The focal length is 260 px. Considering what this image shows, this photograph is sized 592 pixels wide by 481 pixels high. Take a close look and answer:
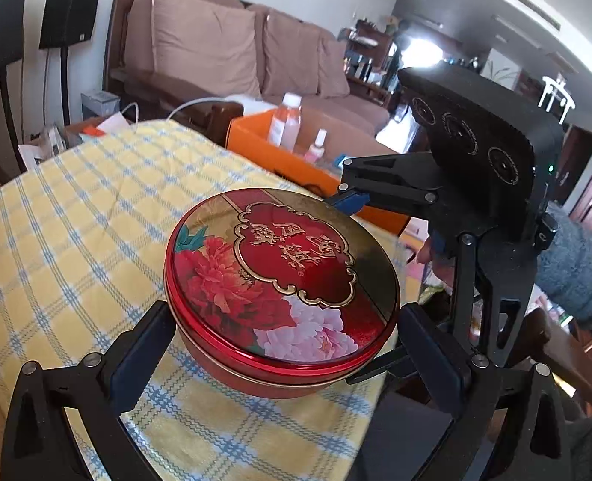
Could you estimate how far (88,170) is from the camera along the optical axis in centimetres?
21.1

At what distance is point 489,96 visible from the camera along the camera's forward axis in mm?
74

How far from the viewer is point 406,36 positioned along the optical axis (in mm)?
2785

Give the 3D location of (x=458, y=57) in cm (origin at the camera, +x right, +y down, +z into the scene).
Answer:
(249.5, -267.6, 263.4)

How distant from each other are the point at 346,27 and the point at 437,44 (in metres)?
1.89

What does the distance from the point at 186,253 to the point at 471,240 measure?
14.2 centimetres

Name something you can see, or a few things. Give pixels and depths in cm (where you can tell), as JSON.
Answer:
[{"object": "grey sleeve", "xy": [583, 273]}, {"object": "yellow checked tablecloth", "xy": [74, 230], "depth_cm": 16.0}, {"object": "orange box", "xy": [287, 156], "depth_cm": 34.3}]

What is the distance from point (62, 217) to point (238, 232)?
0.597ft

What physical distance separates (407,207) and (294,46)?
1508mm

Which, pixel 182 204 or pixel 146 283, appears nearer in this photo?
pixel 146 283

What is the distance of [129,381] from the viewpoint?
2.48 inches

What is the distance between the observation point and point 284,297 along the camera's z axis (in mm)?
109

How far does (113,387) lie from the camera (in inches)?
2.13

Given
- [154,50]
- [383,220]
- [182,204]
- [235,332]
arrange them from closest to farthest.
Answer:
1. [235,332]
2. [182,204]
3. [383,220]
4. [154,50]

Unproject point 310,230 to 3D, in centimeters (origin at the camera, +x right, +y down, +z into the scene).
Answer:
(0.8, -0.6, 14.5)

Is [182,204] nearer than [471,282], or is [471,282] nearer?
[471,282]

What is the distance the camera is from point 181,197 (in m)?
0.23

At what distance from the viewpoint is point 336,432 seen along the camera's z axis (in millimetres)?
123
